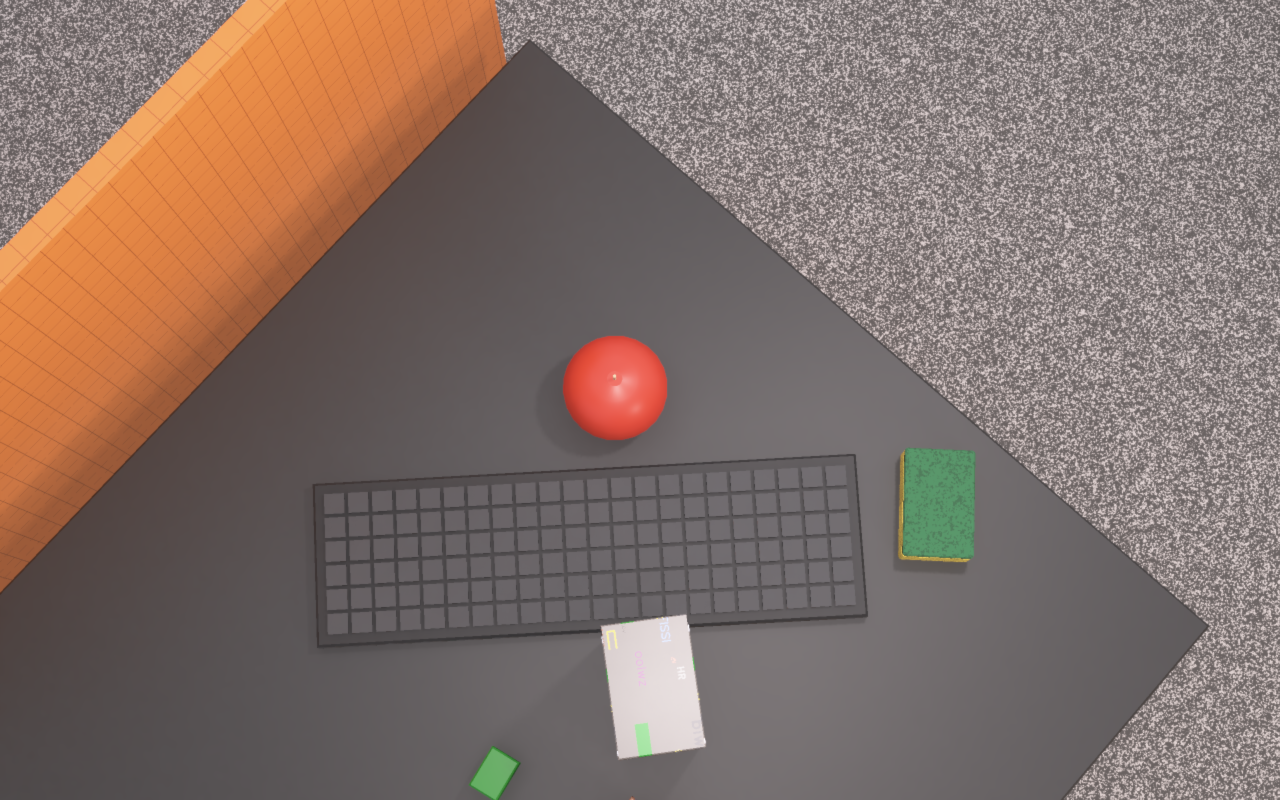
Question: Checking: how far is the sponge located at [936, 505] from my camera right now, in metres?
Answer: 1.56

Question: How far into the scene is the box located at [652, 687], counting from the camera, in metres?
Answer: 1.40

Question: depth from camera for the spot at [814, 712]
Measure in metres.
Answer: 1.57

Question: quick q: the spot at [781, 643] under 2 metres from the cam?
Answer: yes

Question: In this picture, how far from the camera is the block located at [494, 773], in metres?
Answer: 1.53

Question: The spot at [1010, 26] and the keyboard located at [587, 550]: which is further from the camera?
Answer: spot at [1010, 26]

